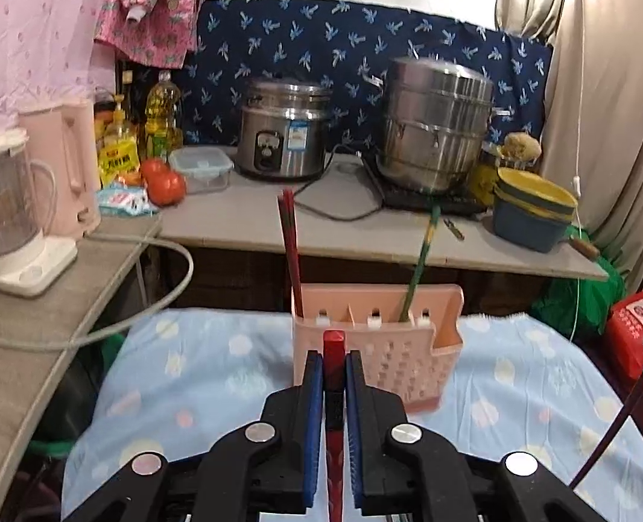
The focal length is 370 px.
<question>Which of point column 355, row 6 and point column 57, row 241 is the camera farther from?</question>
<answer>Point column 355, row 6</answer>
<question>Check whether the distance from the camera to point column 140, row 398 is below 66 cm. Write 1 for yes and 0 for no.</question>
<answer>1</answer>
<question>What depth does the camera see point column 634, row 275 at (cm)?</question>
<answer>About 105.4 cm</answer>
